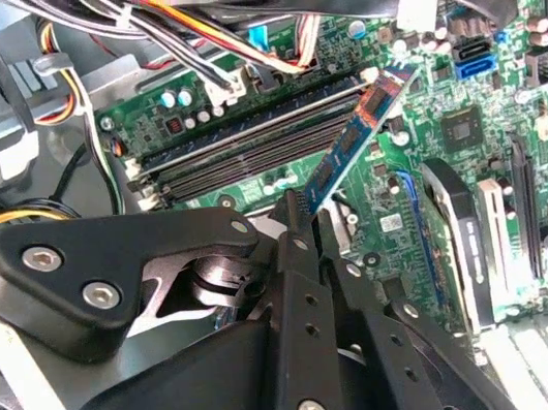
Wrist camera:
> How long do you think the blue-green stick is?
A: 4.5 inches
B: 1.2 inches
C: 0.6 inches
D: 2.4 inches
D: 2.4 inches
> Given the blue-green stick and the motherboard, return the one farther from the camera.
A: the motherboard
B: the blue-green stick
A: the motherboard
